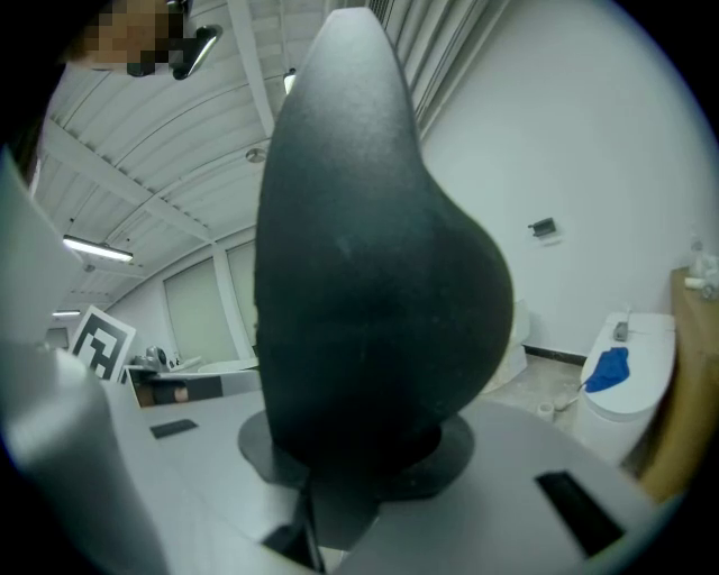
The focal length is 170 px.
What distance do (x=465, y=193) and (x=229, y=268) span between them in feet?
11.806

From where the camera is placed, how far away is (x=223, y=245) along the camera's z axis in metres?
2.483

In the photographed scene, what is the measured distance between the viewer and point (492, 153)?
897mm

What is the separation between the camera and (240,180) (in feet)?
5.500

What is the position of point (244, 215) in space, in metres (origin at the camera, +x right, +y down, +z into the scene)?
(-1.923, -1.234, 2.341)

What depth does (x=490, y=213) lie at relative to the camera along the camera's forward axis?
1171 mm

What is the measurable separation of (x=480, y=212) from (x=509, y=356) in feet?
3.994

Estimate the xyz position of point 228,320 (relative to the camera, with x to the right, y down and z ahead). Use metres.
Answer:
(-2.230, 0.520, 2.411)

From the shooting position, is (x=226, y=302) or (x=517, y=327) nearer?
(x=517, y=327)

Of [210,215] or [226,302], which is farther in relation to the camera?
[226,302]

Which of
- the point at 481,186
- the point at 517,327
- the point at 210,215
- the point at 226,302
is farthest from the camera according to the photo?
the point at 226,302

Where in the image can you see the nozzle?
(371, 259)

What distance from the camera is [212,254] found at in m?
2.431

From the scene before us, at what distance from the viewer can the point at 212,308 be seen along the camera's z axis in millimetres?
2407

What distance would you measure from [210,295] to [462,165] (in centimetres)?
397.9

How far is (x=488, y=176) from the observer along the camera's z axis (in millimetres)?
1039

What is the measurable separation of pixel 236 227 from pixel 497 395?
12.697 ft

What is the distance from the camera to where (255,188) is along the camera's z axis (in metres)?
1.924
